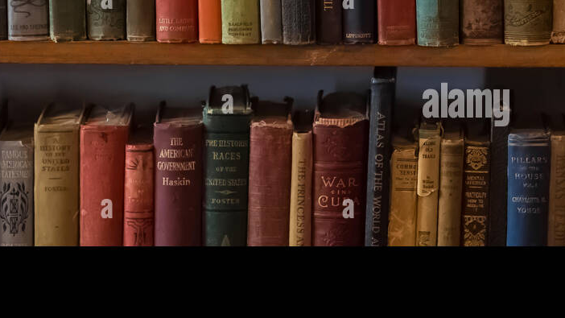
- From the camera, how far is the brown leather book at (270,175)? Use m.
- 1.48 m
